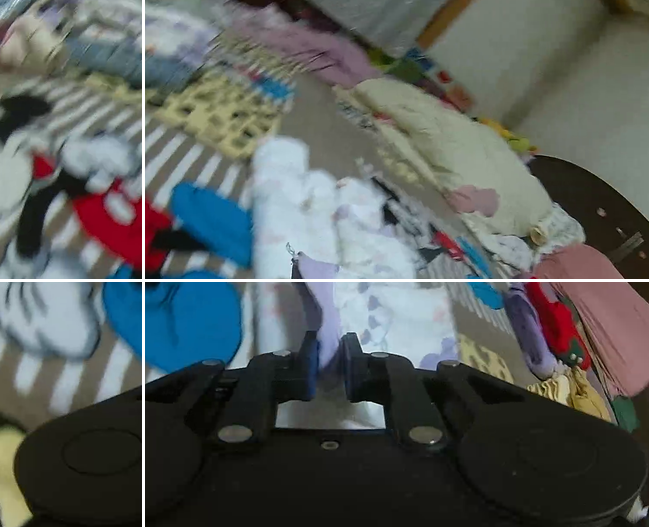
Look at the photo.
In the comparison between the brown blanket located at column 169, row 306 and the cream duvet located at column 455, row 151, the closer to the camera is the brown blanket.
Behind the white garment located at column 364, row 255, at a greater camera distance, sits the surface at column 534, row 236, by 66.0 cm.
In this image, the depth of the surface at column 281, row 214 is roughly 29.5 cm.
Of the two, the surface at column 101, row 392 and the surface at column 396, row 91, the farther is the surface at column 396, row 91.
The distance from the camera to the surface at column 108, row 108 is 25.8 cm.
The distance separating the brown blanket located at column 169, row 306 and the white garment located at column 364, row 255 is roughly 18.9 cm.
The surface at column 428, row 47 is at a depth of 139.5 cm.
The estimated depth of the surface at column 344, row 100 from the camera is 104.4 cm.
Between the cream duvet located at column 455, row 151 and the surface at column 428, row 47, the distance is 99.0 cm.
